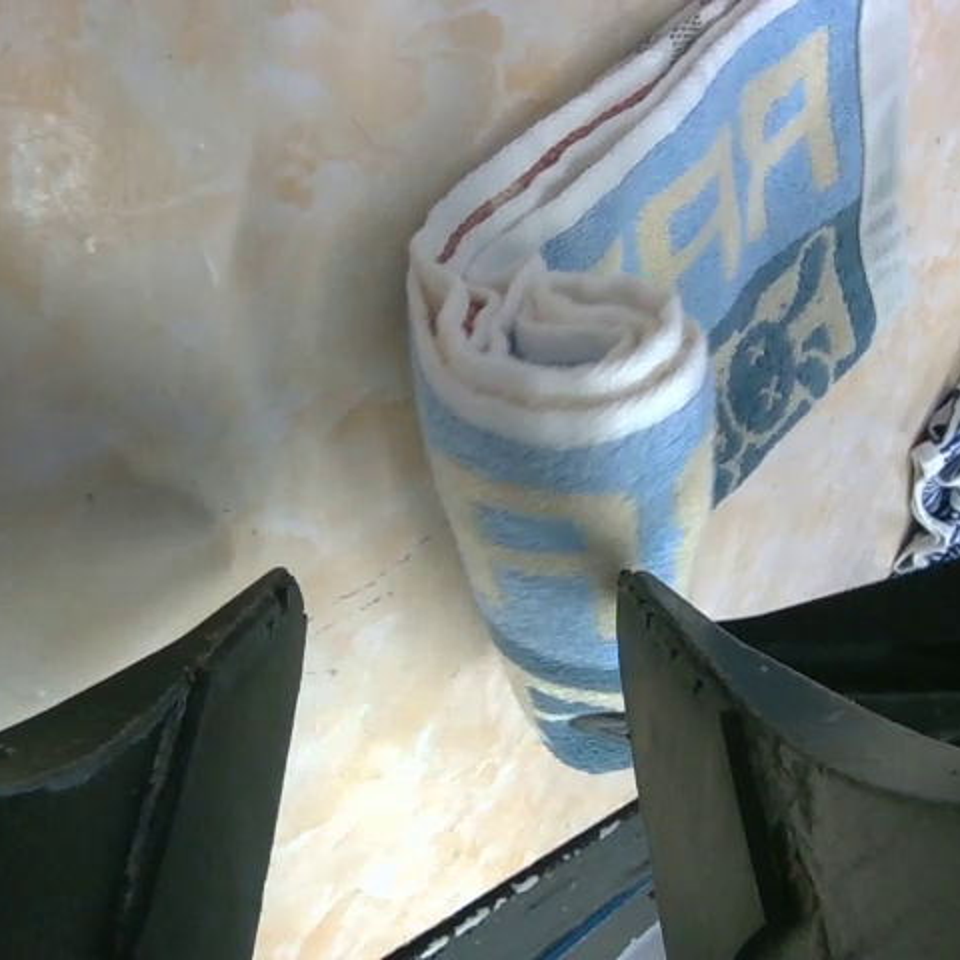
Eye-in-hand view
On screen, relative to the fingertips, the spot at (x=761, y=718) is lower.
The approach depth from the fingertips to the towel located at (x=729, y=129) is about 0.094 meters.
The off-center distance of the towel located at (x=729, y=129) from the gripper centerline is 0.058 meters right.
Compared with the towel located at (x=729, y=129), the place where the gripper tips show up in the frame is lower.
